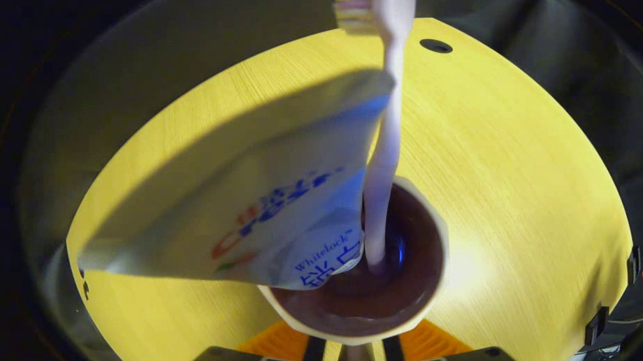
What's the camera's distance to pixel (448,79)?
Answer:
around 24.2 centimeters
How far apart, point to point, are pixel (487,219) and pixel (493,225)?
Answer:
around 0.9 centimeters
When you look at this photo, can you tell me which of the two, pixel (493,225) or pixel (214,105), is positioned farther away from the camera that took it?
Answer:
pixel (214,105)
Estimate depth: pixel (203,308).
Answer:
around 17.6 centimeters
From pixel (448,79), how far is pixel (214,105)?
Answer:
around 31.5 centimeters
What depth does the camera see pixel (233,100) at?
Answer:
around 26.3 centimeters
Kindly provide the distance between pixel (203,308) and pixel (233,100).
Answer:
around 28.0 centimeters
